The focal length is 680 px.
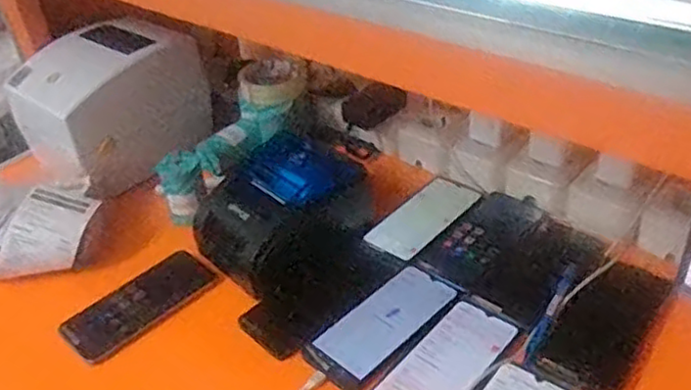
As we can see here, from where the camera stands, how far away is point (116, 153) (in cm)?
88.0

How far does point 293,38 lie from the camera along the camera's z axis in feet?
2.56

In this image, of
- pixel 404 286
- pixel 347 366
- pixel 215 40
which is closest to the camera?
pixel 347 366

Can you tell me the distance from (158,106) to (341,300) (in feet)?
1.22

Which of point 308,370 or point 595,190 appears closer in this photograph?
point 308,370

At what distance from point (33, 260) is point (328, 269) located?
0.34 meters

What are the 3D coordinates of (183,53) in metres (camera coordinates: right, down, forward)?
(-0.208, -0.181, 0.871)

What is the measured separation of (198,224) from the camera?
813 mm

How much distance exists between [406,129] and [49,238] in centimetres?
45.9

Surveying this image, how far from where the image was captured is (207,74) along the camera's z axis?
0.91 meters

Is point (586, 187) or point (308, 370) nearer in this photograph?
point (308, 370)

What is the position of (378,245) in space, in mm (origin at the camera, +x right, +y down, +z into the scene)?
(37, 57, 765)

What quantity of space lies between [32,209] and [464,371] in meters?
0.52

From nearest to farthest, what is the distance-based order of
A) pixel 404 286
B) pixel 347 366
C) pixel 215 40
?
pixel 347 366 < pixel 404 286 < pixel 215 40

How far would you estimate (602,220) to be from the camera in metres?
0.77

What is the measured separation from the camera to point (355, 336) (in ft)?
2.21

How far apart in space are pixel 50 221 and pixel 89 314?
0.424ft

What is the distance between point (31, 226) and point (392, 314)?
0.43m

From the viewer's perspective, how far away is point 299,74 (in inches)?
37.49

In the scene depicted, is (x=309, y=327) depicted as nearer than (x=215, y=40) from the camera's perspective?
Yes

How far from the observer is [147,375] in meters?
0.68

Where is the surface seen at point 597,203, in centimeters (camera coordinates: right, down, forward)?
(28.4, 0.9, 76.6)

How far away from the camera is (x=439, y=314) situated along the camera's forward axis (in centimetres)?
67.7
